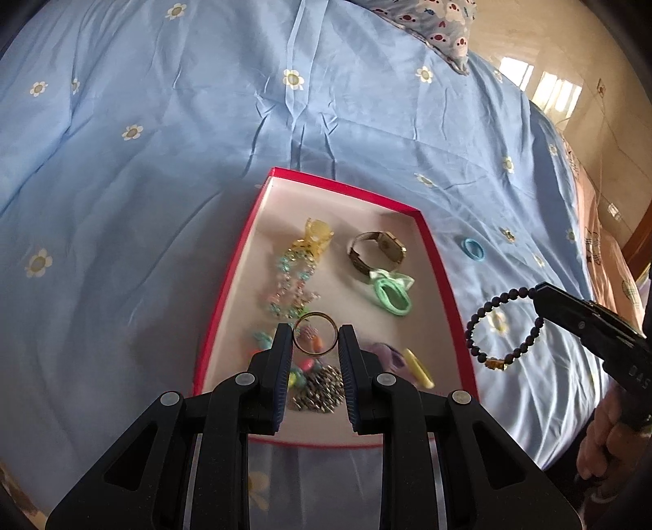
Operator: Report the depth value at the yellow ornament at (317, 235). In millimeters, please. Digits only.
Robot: 228
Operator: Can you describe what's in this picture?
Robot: Black gripper jaws hold a ring over a tray of small accessories on a blue floral bedsheet, while another gripper at the right holds a dark beaded bracelet.
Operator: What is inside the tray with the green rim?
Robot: The tray's rim is red, not green, and it holds a watch, hair ties and other small accessories.
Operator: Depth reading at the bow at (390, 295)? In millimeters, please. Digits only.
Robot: 236
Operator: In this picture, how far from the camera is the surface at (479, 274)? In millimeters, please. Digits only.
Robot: 309
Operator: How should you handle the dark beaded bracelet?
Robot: Grip it gently and lift it clear of the bedding without pulling hard, so its string doesn't stretch or snap.
